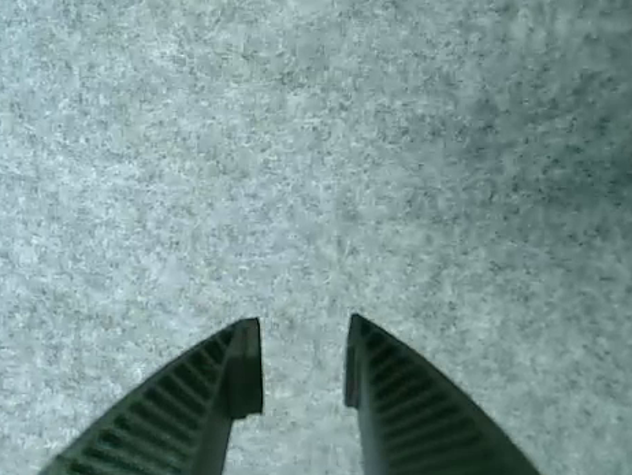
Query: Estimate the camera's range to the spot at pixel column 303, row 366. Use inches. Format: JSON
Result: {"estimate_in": 8.5}
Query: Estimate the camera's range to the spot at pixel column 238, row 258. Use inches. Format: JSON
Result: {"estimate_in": 8.5}
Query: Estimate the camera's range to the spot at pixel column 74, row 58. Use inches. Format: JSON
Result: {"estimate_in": 8.6}
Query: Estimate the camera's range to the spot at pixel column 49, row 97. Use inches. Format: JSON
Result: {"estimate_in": 8.8}
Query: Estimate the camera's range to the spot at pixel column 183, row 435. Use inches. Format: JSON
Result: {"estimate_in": 3.8}
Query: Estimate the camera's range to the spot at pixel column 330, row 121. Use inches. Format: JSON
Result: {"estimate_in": 8.0}
